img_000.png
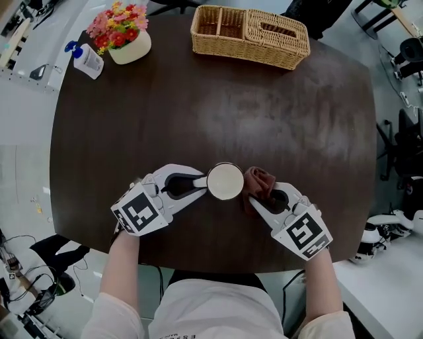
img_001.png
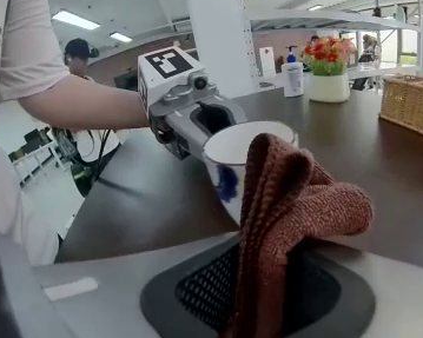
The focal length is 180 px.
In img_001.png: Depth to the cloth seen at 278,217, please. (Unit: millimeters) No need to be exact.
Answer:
80 mm
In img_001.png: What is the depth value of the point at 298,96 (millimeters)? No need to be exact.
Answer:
523 mm
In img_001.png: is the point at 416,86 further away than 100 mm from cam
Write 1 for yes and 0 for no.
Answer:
1
